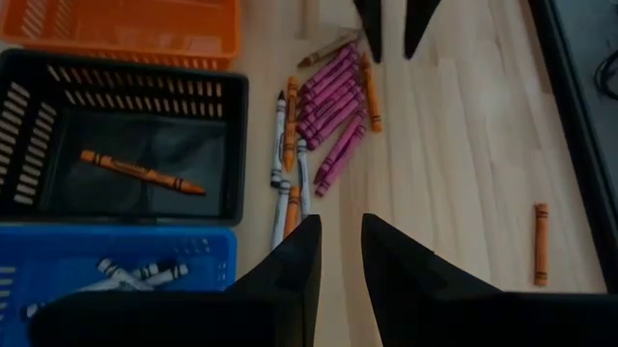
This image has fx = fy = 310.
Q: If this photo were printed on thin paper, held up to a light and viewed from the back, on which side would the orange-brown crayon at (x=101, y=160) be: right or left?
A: right
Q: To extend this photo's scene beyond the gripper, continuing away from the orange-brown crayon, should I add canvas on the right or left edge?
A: right
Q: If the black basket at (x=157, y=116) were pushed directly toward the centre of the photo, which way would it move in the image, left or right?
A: right
